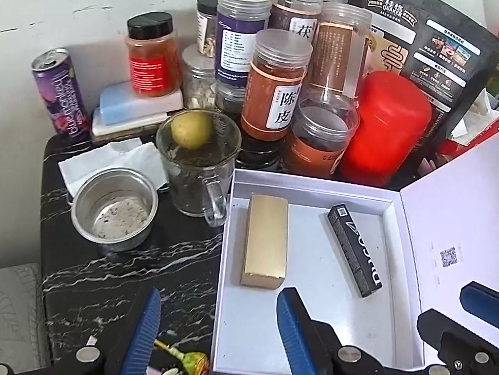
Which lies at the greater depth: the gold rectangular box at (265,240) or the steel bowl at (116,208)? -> steel bowl
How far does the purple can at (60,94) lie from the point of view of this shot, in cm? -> 36.7
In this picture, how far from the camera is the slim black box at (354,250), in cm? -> 34.7
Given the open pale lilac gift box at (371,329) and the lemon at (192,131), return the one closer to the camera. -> open pale lilac gift box
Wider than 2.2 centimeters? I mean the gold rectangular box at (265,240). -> Yes
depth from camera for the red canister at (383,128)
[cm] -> 33.4
